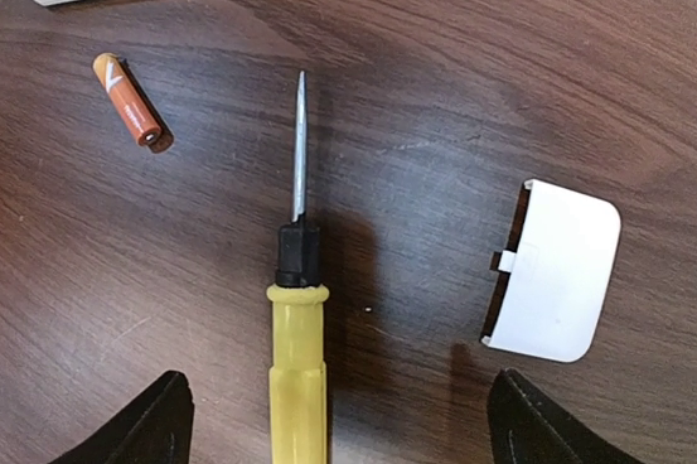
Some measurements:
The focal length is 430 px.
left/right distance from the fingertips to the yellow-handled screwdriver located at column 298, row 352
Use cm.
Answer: left by 1.2 cm
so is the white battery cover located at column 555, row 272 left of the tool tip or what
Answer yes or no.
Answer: no
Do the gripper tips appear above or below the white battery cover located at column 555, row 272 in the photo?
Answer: below
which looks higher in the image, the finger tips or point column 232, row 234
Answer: point column 232, row 234
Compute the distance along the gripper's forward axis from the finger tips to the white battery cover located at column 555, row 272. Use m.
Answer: 0.034 m
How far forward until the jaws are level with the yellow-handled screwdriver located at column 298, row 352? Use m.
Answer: 0.024 m
